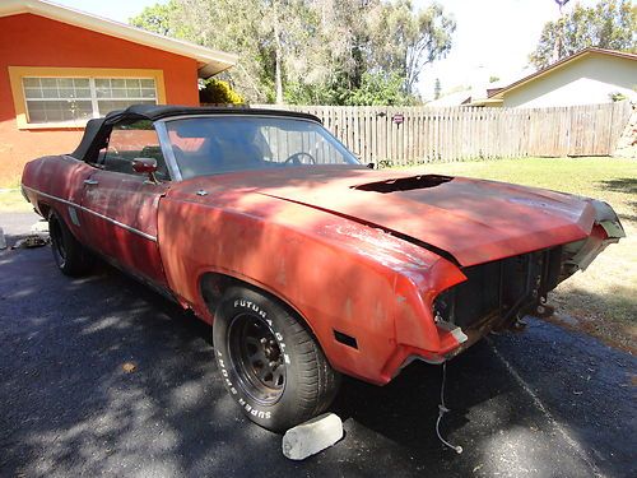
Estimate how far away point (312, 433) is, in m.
2.178
